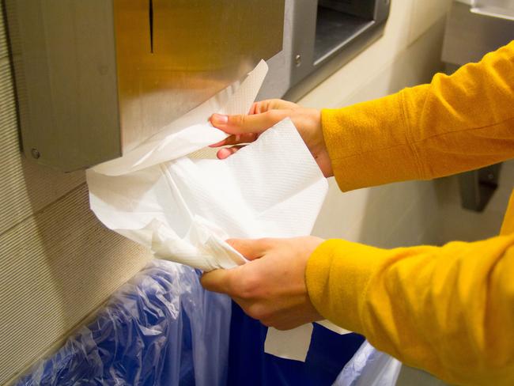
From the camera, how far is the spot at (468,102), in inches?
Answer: 47.2in
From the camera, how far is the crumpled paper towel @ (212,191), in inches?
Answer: 41.7in
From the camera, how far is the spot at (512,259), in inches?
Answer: 36.1in
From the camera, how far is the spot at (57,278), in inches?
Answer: 42.1in
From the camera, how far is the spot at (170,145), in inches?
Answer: 41.0in
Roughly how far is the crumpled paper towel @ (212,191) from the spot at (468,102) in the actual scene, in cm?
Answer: 36.4cm
